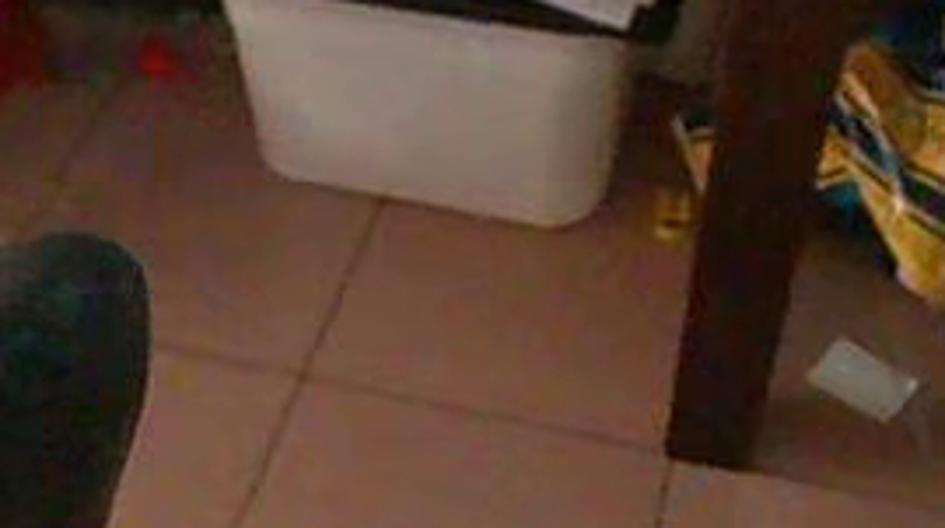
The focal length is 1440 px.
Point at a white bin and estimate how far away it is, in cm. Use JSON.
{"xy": [484, 117], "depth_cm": 106.2}
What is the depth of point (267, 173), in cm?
118.5
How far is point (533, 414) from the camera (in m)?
1.009
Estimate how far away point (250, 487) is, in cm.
96.6
